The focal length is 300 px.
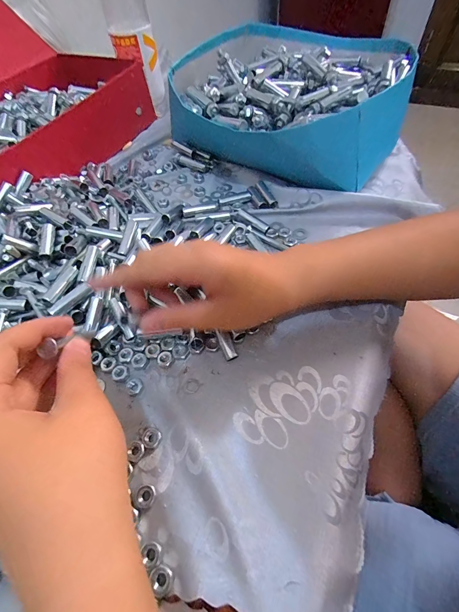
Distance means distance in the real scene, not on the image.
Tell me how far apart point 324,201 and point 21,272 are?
12.64 inches

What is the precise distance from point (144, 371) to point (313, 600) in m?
0.182

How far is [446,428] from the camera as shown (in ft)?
1.216

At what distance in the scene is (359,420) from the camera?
0.218 m

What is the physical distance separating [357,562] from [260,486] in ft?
0.253

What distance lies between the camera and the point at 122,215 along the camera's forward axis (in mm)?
341

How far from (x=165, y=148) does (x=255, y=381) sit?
378 mm

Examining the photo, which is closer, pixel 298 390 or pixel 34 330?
pixel 34 330

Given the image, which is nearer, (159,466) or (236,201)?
(159,466)

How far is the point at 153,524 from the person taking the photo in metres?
0.188

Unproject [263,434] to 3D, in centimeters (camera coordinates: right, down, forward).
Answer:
(2.5, 9.2, 21.3)

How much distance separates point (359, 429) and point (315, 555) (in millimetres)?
83

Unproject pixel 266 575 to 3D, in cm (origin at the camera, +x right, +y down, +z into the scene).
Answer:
(2.2, 15.6, 17.2)

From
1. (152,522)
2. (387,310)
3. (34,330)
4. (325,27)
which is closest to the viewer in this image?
(34,330)

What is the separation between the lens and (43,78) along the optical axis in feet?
1.674

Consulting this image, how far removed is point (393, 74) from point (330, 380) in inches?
14.79

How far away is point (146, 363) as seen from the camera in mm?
251

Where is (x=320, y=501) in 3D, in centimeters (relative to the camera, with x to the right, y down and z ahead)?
(5.8, 12.5, 18.9)

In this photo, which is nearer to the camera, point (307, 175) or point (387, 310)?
point (387, 310)

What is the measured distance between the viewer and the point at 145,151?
1.404 ft

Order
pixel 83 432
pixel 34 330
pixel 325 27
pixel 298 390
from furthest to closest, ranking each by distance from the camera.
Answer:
1. pixel 325 27
2. pixel 298 390
3. pixel 34 330
4. pixel 83 432

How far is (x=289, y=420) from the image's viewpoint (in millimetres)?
218

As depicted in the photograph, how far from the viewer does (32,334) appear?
0.156 meters
